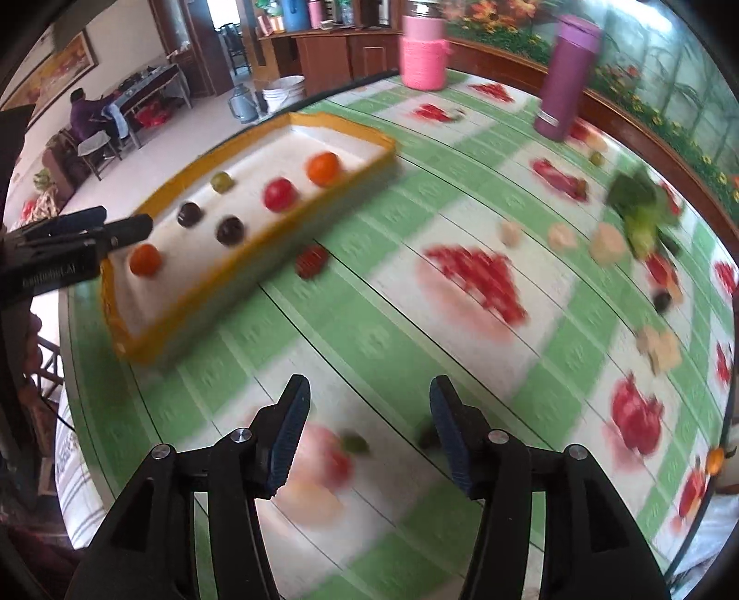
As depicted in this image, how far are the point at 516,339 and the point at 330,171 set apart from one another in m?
0.215

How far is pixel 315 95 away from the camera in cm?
36.5

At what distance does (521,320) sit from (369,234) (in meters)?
0.139

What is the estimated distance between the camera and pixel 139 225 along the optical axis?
0.443 feet

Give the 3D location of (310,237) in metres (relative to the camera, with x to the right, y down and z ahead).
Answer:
(-0.047, -0.058, 0.225)

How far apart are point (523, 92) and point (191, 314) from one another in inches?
23.92

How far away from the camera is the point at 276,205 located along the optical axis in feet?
0.780

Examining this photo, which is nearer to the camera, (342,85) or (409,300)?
(409,300)

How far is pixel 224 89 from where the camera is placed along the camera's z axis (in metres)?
2.461

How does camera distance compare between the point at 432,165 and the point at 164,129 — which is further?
the point at 164,129

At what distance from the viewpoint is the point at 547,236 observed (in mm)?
224

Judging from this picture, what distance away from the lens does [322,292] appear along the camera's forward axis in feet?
0.689

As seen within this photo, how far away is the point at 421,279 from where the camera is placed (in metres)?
0.209

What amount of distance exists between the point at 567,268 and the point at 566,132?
0.903 feet

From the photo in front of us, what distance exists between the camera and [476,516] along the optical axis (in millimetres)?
134

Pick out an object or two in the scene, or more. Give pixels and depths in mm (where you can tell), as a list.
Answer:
- small dark fruit [663,300]
- small green fruit [597,158]
- small red fruit [312,262]: 208 mm

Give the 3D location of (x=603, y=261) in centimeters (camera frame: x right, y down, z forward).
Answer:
(22.8, -4.4, 20.0)

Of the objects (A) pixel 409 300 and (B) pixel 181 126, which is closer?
(A) pixel 409 300
